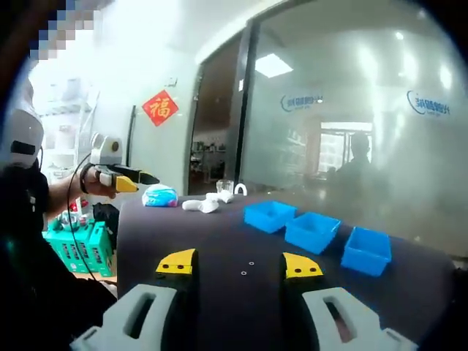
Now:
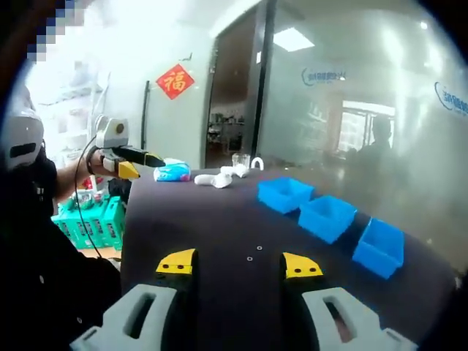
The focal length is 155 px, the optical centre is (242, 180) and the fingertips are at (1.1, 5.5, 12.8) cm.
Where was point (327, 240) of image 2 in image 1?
[314, 251]
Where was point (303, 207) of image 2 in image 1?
[289, 224]
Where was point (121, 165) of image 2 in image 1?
[119, 179]
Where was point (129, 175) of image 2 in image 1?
[127, 188]
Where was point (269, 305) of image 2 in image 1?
[268, 309]
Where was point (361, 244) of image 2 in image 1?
[348, 250]
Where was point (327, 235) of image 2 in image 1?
[313, 248]
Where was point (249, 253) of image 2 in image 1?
[243, 268]
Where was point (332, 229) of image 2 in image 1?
[318, 242]
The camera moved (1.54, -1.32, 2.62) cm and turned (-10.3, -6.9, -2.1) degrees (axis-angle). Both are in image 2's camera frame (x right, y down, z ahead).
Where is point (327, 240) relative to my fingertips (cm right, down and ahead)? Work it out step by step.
Match in image 1: (314, 251)
Lens distortion: too large to triangulate
Estimated depth ≈ 29.6 cm
Right of the camera ≈ 19.5 cm
Down from the camera ≈ 13.7 cm
From the fingertips = (right, down, depth) - fingertips = (19.5, 13.7, 29.6) - (1.1, 5.5, 12.8) = (18.4, 8.2, 16.8) cm
Is that point where the fingertips would close? no
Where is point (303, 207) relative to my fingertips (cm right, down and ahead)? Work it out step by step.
Match in image 1: (289, 224)
Lens distortion: small
With the camera's turn undone = (289, 224) rotated by (10.3, 6.9, 2.1) degrees = (307, 198)
Shift in y = 198 - 207 = -9 px, too small to triangulate
Estimated depth ≈ 34.9 cm
Right of the camera ≈ 14.8 cm
Down from the camera ≈ 6.5 cm
From the fingertips = (right, down, depth) - fingertips = (14.8, 6.5, 34.9) - (1.1, 5.5, 12.8) = (13.7, 1.0, 22.1) cm
Is that point where the fingertips would close? no
